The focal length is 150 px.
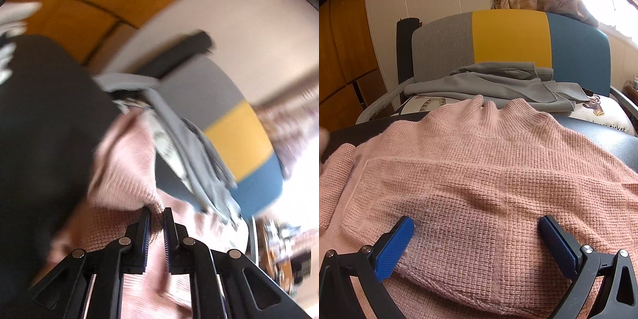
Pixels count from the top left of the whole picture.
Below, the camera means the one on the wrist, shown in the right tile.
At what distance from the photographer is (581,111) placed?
42.1cm

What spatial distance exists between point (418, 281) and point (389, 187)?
96 mm

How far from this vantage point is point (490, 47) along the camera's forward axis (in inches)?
22.24

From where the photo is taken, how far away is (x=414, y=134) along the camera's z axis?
0.196 metres

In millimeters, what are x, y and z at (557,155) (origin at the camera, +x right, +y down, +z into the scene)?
(82, -5, 141)

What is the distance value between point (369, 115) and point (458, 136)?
532 mm

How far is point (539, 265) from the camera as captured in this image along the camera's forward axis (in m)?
0.076

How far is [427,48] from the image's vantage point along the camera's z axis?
0.633 meters

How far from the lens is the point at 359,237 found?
0.292 ft

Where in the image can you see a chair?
(510, 36)

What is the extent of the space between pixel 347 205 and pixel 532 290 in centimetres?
19.1

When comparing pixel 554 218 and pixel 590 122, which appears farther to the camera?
pixel 590 122

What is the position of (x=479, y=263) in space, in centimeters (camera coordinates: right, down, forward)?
(0.1, 6.8, 8.2)

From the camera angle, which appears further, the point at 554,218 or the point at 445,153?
the point at 445,153

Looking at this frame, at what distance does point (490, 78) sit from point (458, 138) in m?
0.480

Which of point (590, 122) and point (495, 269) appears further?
point (590, 122)

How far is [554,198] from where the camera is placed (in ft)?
0.354

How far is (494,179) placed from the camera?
0.126 metres
